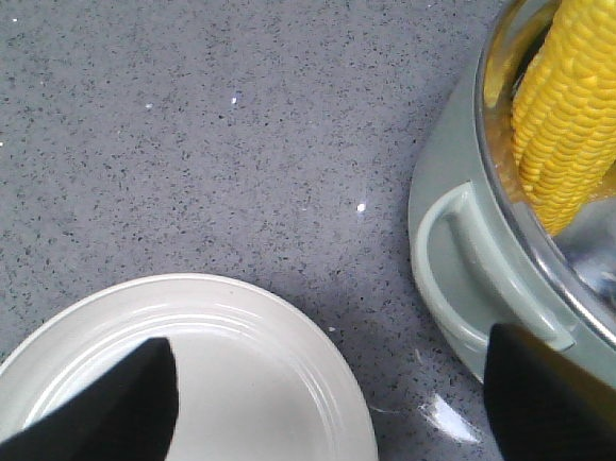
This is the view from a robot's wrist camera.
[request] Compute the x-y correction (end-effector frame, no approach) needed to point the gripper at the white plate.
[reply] Translate 2.5 centimeters to the left and 12.6 centimeters down.
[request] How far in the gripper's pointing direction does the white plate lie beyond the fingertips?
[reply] 11.7 centimeters or so.
